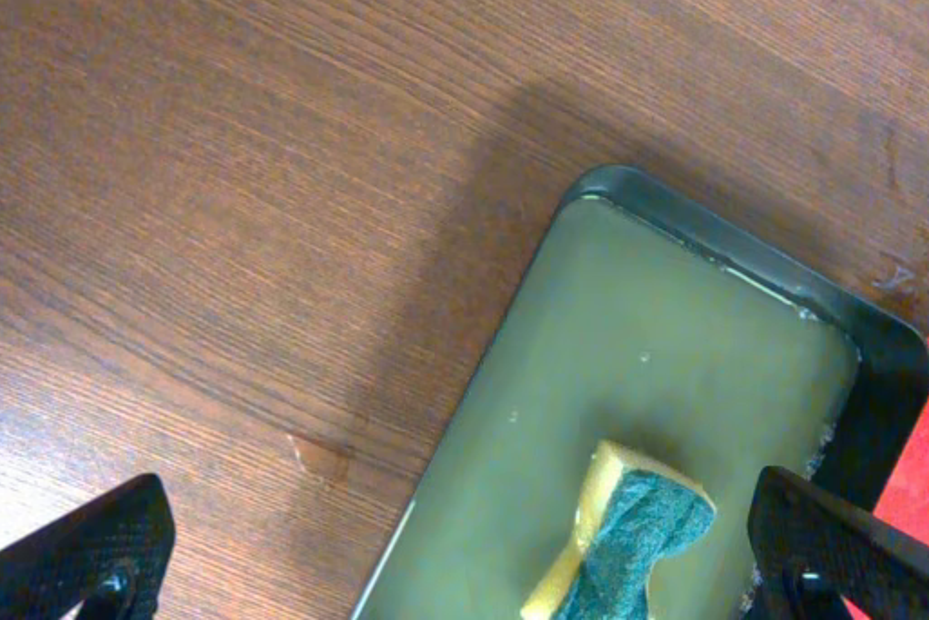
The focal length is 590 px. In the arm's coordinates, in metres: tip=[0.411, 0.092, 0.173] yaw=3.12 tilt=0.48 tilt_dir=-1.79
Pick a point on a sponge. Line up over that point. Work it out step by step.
Sponge: pixel (625, 541)
Spot straight below the gripper: (424, 372)
Gap right in the picture: about 0.088 m
Gap up in the picture: about -0.071 m
Picture right, in the arm's axes = (cos(yaw), sin(yaw)) = (cos(3.12), sin(3.12)) = (-1.000, 0.022)
Picture up, in the arm's axes = (-sin(yaw), cos(yaw)) = (-0.022, -1.000)
Move = gap right * picture right + gap up * picture up = 0.088 * (-1.000, 0.022) + (-0.071) * (-0.022, -1.000) = (-0.086, 0.073) m
Target = tip + move = (0.411, 0.092) + (-0.086, 0.073) = (0.325, 0.165) m
Distance to move = sqrt((-0.086)^2 + 0.073^2) = 0.113 m
Lined up before the move (within 0.02 m)? 0.113 >= 0.02, so no
